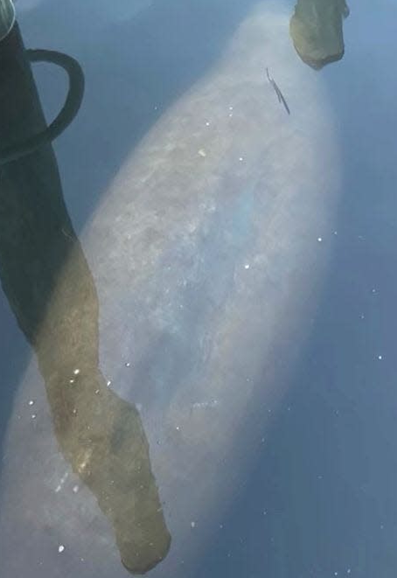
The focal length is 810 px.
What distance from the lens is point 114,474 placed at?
3.21m

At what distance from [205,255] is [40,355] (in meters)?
0.86

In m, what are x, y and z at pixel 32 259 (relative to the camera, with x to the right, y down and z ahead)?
(-0.83, -0.15, 4.07)

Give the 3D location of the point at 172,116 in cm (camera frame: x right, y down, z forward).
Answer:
(-14, -93, 442)

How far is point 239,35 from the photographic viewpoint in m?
4.88

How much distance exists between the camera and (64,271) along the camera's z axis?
3891 millimetres

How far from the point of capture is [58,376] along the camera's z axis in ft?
11.4

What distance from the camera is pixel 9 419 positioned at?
3470mm

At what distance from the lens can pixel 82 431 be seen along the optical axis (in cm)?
329

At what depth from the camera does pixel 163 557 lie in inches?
124

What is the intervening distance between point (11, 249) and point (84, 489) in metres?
1.47

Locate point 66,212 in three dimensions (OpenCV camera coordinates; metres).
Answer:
(-0.69, -0.40, 4.26)

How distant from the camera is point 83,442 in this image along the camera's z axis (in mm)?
3261

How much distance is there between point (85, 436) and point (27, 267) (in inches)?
44.0

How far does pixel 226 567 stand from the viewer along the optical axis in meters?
3.18
